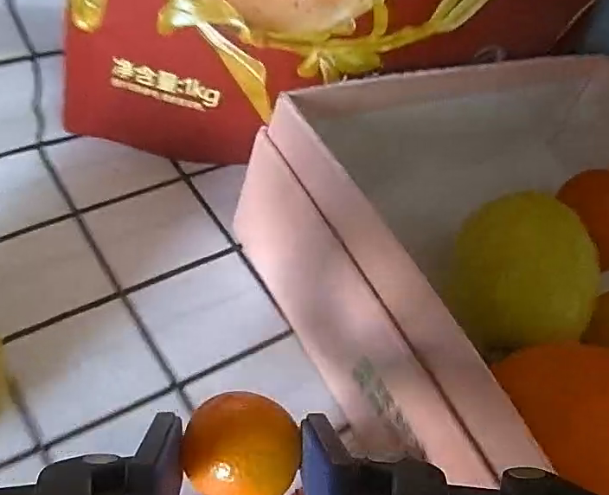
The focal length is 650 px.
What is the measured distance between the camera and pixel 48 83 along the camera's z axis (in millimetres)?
231

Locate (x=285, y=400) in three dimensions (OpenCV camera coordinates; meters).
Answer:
(-0.006, 0.049, 0.204)

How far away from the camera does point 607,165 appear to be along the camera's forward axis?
30.1 cm

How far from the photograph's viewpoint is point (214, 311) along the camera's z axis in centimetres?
21.7

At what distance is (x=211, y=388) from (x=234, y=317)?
29mm

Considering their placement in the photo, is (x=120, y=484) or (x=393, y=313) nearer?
(x=120, y=484)

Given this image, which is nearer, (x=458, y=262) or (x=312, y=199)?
(x=312, y=199)

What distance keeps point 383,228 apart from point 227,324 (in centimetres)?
7.2

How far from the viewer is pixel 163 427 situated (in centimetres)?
12.6

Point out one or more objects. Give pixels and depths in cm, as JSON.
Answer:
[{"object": "small kumquat", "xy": [240, 448], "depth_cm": 13.0}]

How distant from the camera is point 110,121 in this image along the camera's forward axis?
24.3 cm

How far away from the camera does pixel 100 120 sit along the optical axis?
243 millimetres

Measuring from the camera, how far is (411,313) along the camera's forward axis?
0.553 feet

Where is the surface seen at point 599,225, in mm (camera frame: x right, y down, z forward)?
(125, -10, 253)

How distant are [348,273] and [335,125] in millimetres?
53

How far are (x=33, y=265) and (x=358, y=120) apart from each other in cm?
12.2

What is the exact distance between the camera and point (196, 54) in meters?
0.218

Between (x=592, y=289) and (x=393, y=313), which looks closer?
(x=393, y=313)
